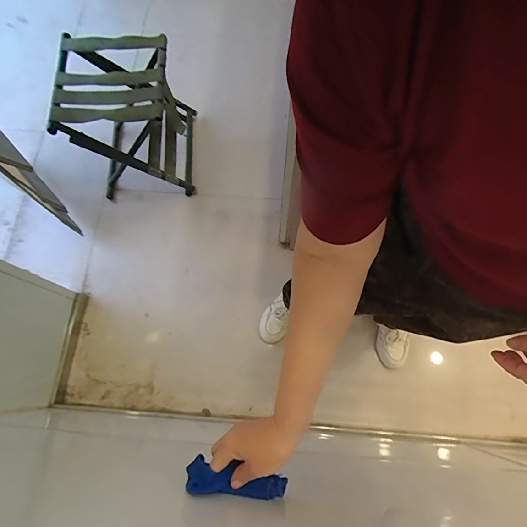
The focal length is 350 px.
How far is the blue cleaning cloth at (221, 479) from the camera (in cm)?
42.7
